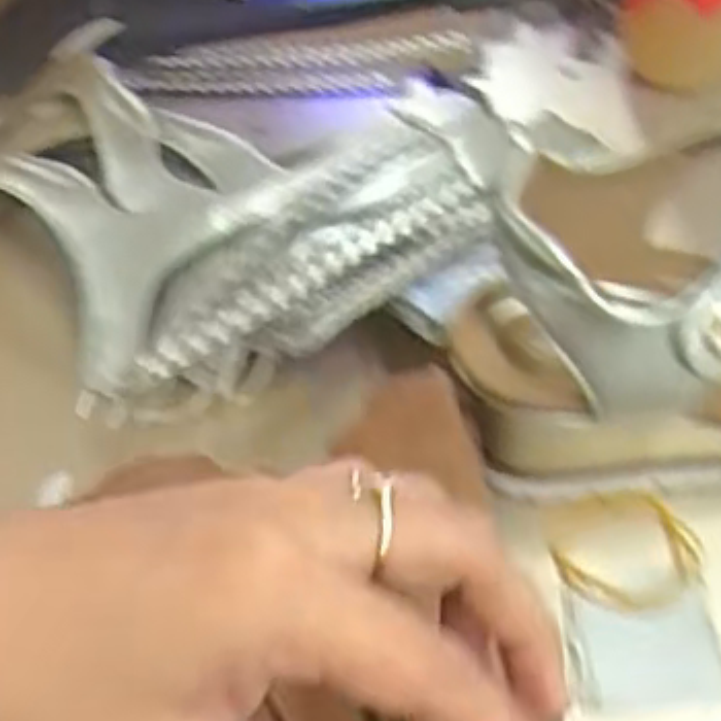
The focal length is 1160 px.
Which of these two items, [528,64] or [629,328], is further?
[528,64]

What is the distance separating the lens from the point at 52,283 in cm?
50.8

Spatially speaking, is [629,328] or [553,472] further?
[553,472]

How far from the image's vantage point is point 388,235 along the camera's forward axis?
46.8 centimetres

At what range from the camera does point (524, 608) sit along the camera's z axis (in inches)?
9.87

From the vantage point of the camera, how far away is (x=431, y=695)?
222 mm

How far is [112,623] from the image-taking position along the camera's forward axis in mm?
218

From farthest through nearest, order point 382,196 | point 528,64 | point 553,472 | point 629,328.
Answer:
point 528,64, point 382,196, point 553,472, point 629,328

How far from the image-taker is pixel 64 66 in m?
0.582

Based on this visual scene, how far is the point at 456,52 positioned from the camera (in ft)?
2.023

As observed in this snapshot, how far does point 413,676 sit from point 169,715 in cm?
4.6

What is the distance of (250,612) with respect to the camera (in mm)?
215

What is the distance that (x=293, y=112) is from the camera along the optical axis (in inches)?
23.93

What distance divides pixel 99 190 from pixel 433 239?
150mm

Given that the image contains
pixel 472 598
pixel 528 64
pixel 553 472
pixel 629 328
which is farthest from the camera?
pixel 528 64

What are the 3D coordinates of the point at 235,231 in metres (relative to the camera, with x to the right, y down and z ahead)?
(-0.051, -0.052, 0.469)

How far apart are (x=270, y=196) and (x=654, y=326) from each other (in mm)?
181

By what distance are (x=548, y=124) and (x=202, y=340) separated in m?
0.215

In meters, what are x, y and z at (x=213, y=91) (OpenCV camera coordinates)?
(-0.079, -0.145, 0.617)

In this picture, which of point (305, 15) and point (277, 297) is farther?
point (305, 15)

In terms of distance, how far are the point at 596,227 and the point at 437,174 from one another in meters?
0.094

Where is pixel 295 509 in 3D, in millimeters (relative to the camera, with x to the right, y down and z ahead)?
(-13, 31, 242)

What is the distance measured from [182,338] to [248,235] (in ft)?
0.181
